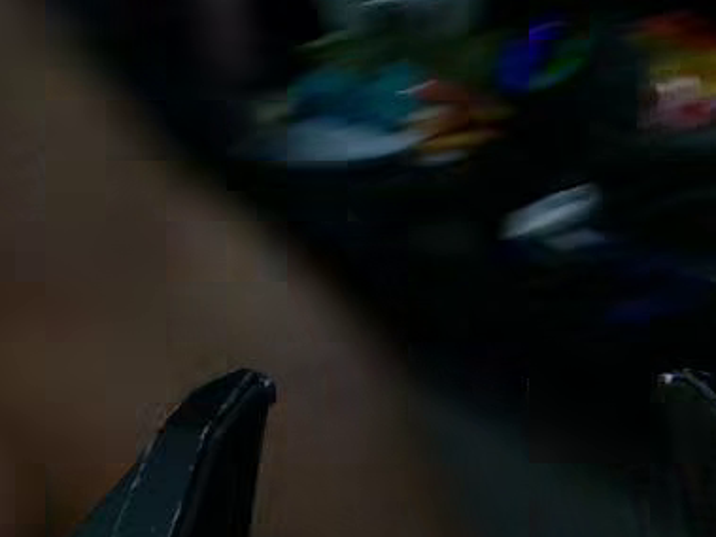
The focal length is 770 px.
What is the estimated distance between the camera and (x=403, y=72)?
36.70 inches

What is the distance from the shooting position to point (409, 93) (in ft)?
2.989

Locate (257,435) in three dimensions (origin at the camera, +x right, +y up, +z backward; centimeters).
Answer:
(-1.3, -2.3, -10.3)

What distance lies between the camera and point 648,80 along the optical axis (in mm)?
710

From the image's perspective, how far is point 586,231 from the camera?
1.770ft

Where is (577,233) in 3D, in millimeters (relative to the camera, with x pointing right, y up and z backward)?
(156, 25, -536)

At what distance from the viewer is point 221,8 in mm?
887

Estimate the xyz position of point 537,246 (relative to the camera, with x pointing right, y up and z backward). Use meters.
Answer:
(0.127, 0.016, -0.533)

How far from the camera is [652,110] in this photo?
2.301 ft

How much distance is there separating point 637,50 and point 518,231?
0.968 ft

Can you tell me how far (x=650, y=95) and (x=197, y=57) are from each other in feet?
1.622

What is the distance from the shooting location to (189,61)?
872mm

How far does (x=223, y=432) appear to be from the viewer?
0.089 m

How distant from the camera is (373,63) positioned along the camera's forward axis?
0.960 m
